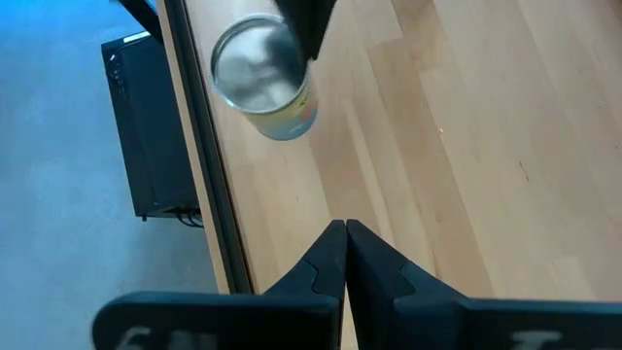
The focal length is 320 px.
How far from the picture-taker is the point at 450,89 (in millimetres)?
357

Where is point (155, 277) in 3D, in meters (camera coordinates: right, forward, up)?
(-0.583, 1.153, -0.366)

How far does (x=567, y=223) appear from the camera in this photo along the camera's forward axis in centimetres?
32.8

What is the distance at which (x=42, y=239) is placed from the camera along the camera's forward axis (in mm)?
1208

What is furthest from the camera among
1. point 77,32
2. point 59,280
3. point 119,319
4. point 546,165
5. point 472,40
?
point 77,32

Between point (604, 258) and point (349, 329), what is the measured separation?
274 mm

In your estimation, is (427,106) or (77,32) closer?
(427,106)

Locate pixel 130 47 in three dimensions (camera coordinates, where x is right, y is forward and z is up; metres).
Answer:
(-0.455, 0.774, 0.326)

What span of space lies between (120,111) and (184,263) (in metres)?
0.620

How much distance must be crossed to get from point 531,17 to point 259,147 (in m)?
0.353

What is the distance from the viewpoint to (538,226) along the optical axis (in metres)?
0.330

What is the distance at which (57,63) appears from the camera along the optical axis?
4.318ft

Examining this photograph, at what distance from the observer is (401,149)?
1.148ft

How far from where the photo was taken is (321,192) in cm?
34.8

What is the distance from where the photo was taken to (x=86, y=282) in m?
1.171

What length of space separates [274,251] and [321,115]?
16.1 cm

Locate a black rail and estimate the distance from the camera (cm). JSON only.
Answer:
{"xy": [210, 156], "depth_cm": 35.2}

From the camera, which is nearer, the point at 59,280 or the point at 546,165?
the point at 546,165
